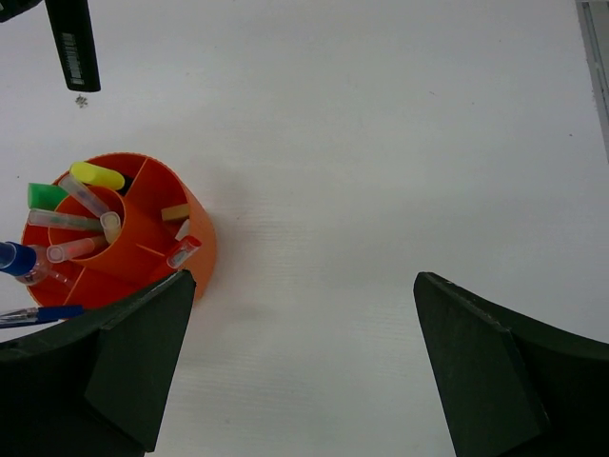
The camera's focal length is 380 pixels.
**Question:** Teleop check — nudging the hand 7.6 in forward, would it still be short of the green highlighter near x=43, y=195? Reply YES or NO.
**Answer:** NO

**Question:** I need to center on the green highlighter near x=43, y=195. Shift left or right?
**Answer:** Left

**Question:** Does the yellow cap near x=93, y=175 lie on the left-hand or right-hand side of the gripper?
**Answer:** Left

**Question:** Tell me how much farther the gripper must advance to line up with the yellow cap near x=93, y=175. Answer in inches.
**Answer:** Approx. 5.3 in

